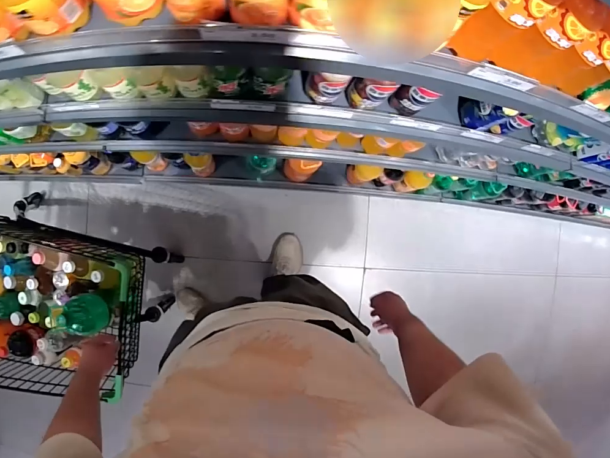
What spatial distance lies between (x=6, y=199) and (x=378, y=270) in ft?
5.36

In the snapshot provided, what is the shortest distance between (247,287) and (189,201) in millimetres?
398

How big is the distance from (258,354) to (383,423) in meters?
0.15

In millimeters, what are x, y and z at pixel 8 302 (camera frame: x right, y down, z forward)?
(-840, 213, 819)

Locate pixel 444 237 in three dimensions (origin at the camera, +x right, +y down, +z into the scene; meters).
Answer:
(0.625, 0.036, 1.601)

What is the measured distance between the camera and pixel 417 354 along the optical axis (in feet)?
1.95

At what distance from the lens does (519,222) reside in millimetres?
1624

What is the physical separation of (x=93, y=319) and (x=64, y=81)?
1.769ft

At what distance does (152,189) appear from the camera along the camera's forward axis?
1.38 metres

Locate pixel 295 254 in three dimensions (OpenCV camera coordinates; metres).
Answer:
(-0.036, 0.096, 1.450)

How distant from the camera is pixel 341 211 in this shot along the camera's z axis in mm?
1552

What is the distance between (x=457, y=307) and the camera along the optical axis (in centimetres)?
155.2

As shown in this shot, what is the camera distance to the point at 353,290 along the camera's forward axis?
5.052ft

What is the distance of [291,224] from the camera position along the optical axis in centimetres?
151.1

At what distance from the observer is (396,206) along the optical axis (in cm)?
155.8

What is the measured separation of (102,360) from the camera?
0.61m
